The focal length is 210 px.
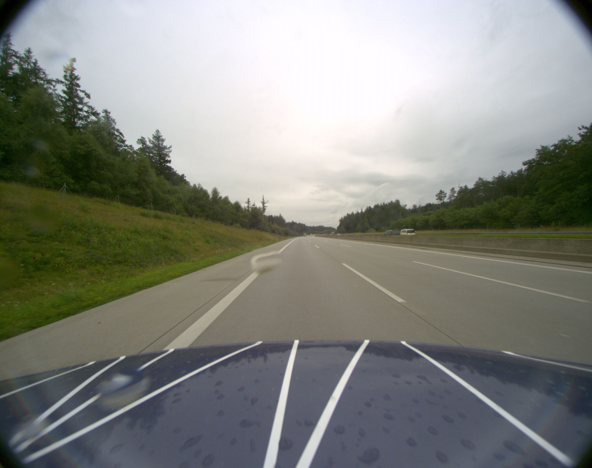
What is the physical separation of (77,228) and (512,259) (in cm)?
2486

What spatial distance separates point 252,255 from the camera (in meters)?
17.1

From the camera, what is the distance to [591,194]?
33.1m

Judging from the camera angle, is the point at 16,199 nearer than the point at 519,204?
Yes

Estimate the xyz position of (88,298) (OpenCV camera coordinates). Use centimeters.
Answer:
(-550, 162, 546)

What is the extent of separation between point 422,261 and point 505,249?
5.06m

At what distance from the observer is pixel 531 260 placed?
390 inches

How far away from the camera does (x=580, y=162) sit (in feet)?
114

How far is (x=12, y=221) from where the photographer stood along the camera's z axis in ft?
35.1

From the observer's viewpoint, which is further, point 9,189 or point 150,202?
point 150,202

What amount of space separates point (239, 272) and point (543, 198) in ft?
232

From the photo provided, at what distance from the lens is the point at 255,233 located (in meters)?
63.4

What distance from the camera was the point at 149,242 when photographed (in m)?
15.1

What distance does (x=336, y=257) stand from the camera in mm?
14082

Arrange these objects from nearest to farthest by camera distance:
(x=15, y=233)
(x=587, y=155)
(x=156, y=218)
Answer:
(x=15, y=233)
(x=156, y=218)
(x=587, y=155)

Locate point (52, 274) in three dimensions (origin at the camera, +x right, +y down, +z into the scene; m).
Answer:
(-9.64, 1.50, 8.19)

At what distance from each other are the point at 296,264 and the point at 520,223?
226ft

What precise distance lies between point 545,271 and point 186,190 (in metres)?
57.1

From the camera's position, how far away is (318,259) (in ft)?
43.3

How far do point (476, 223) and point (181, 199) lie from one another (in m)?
96.1

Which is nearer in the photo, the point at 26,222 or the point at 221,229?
the point at 26,222

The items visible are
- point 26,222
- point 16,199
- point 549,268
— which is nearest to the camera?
point 549,268

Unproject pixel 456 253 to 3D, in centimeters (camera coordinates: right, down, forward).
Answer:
(1075, 113, 1402)
